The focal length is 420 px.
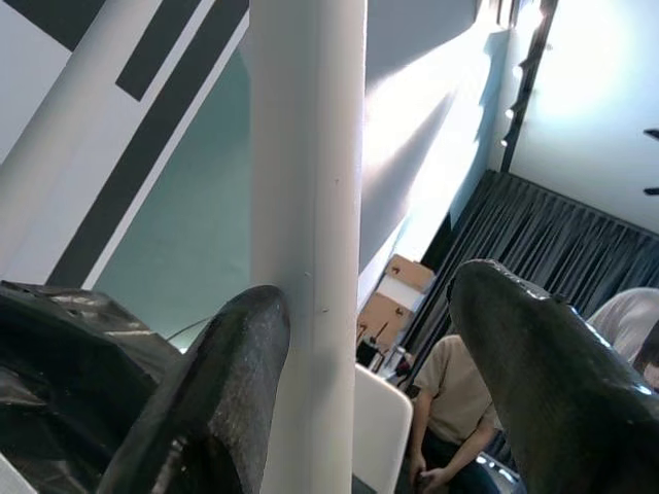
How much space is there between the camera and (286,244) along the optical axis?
10.3 centimetres

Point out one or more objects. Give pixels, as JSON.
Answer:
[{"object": "seated person", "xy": [453, 413]}]

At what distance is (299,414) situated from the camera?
0.112 m

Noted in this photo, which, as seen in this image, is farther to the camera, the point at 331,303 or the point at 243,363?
the point at 331,303

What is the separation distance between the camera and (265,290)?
0.311 feet

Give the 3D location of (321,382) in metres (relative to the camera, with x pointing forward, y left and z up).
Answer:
(0.111, 0.003, -0.036)

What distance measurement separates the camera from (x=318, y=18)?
0.308 ft

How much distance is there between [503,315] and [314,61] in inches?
2.73

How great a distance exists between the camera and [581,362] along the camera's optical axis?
0.063 m

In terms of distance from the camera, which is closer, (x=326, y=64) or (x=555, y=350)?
(x=555, y=350)

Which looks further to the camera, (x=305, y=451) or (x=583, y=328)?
(x=305, y=451)

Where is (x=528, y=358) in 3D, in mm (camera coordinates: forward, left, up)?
(71, -33, -19)

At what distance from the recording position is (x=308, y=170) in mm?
100

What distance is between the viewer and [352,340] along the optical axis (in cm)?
11.6

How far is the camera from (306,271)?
0.102 m

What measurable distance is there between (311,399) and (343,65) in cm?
8.6

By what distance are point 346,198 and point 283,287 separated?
0.091 feet

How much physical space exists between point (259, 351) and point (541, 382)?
0.048 metres
